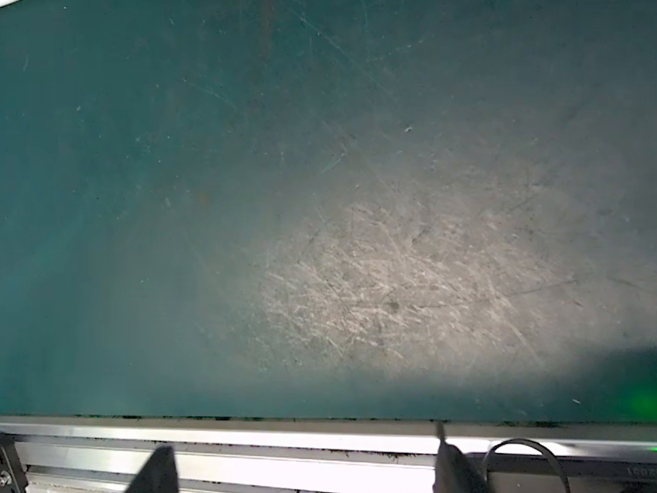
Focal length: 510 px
Query: Looking at this photo, is the surface at (423, 269) farther from the camera than the surface at (475, 482)? Yes or no?
Result: Yes.
Query: distance from camera to the surface at (553, 428)? No need to be exact. Don't use digits.
Result: Twenty-eight centimetres.
Query: how far is it the surface at (475, 482) to the surface at (475, 224)
No need to be exact. Don't use digits.
Result: Seventeen centimetres.
Query: Compare the depth of the surface at (27, 68) and the surface at (475, 224). Which is farther?
Result: The surface at (27, 68).
Query: i need the depth for the surface at (54, 157)
No need to be exact. Don't use digits.
Result: Thirty-four centimetres.
